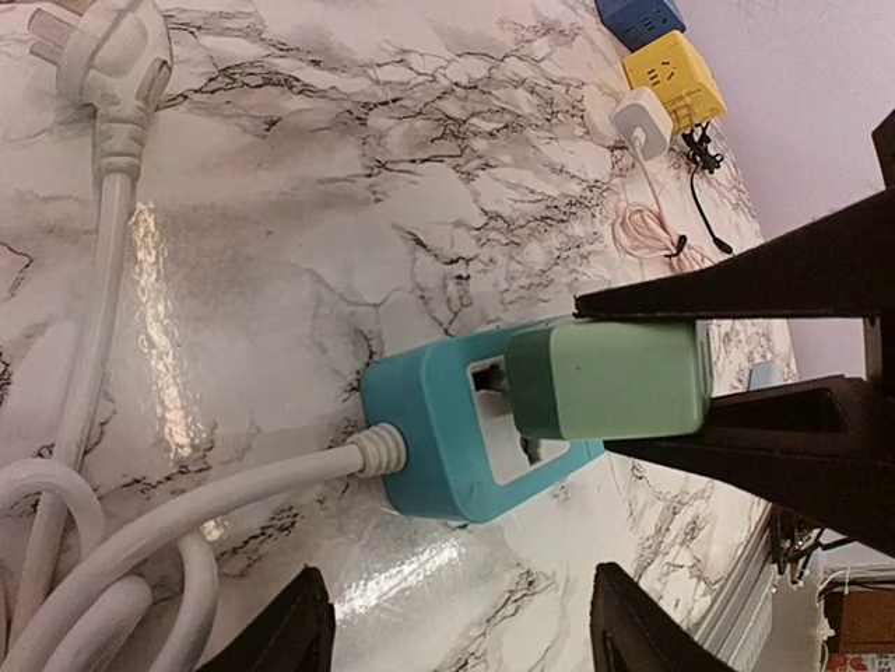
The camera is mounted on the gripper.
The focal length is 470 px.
[request] What lateral offset separates the blue cube at (x=638, y=21) from the gripper's fingertips?
Options: right 6 inches | left 6 inches
[reply] right 6 inches
[request] How far is the yellow cube at (x=669, y=66) from the fingertips, broken down into sideways, up-down and forward-back?
Options: right 6 inches, down 6 inches, forward 12 inches | left 6 inches, down 6 inches, forward 12 inches | right 6 inches, up 6 inches, forward 12 inches | left 6 inches, up 6 inches, forward 12 inches
[reply] right 6 inches, up 6 inches, forward 12 inches
[request] Determine whether the green plug is within 4.9 inches of the end-effector fingertips.
Options: No | Yes
[reply] Yes
